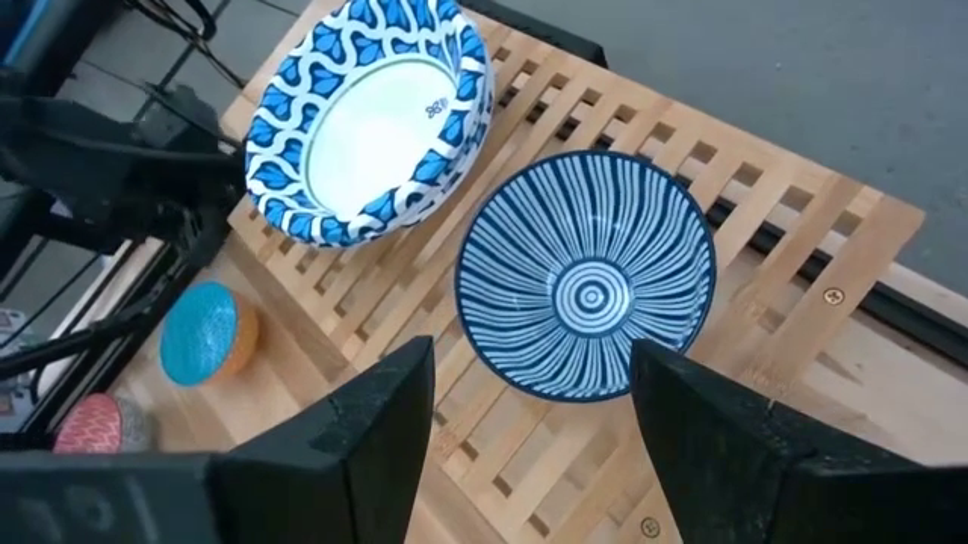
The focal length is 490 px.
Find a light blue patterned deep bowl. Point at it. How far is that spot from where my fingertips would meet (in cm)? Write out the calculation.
Where the fingertips would meet: at (538, 359), depth ≈ 10.9 cm
Light blue patterned deep bowl: at (586, 263), depth ≈ 27.4 cm
Ahead = object depth - fingertip depth = 27.4 - 10.9 = 16.5 cm
Right of the fingertips ≈ 4.2 cm
Down from the fingertips ≈ -2.5 cm
Total distance = √(ahead² + right² + down²) = √(16.5² + 4.2² + (-2.5)²) = 17.2 cm
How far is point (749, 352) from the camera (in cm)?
24.1
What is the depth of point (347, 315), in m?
0.341
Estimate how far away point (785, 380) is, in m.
0.231
